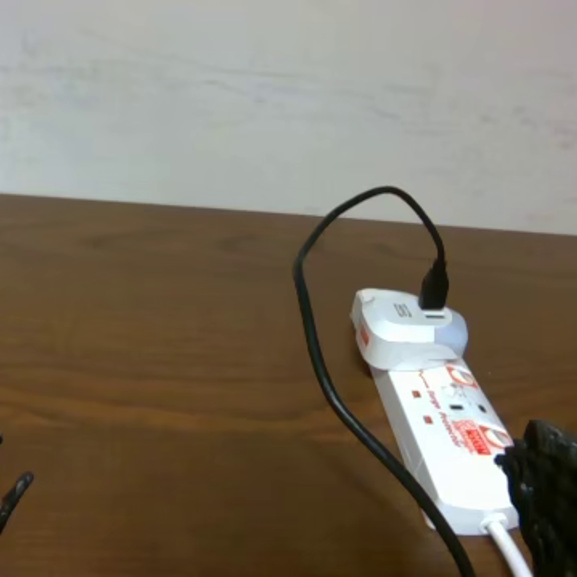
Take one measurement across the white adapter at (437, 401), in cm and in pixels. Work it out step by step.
Physical span ≈ 15.6 cm
Edge pixels: (395, 292), (488, 529)
Apparent span = √((488 - 395)² + (529 - 292)²) = 255 px
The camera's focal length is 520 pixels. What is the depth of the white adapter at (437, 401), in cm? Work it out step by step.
Depth = focal length × physical span / apparent span = 520 × 15.6 / 255 = 31.8 cm
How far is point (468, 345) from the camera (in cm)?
41.9
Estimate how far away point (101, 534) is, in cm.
25.7
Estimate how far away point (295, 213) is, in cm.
61.3
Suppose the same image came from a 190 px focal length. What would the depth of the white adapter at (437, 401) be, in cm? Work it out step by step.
Depth = focal length × physical span / apparent span = 190 × 15.6 / 255 = 11.6 cm
